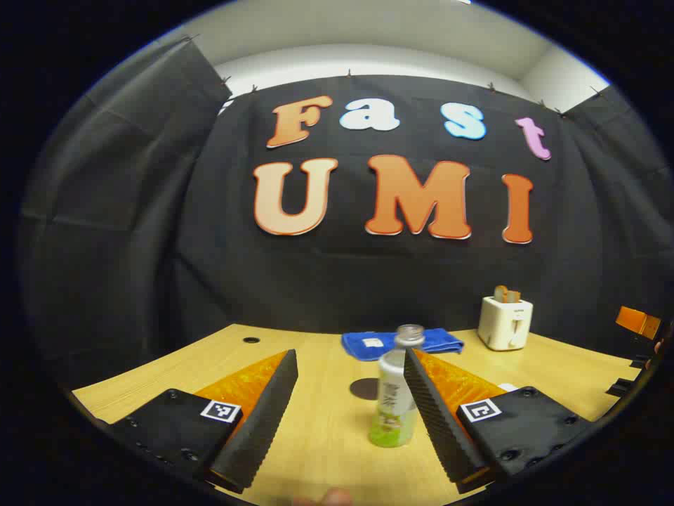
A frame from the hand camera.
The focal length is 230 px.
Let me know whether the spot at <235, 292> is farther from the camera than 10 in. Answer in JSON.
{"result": true}
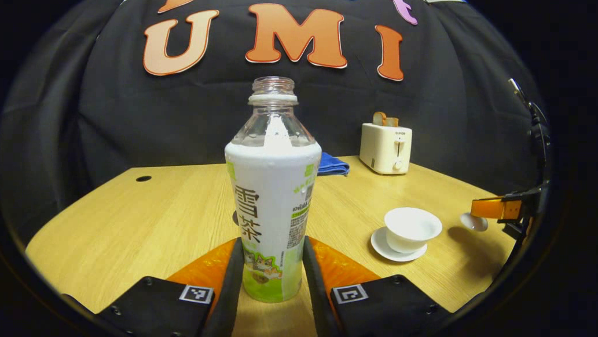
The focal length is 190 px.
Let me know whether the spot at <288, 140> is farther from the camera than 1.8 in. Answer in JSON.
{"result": true}
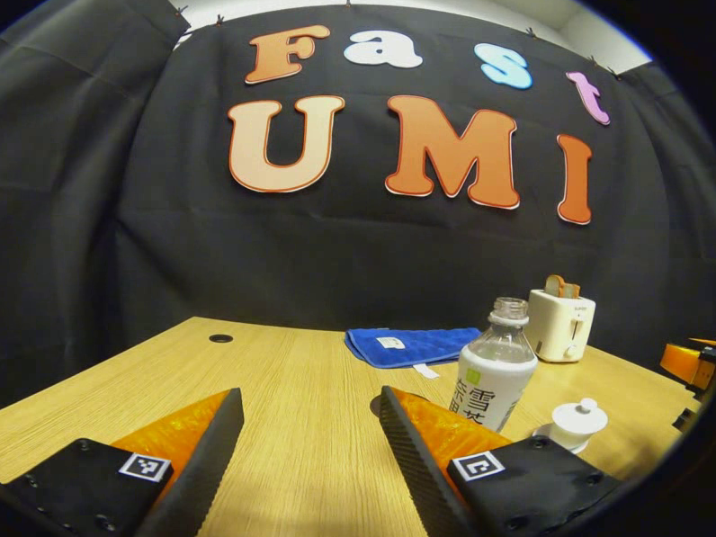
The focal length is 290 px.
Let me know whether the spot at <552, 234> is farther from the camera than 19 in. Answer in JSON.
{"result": true}
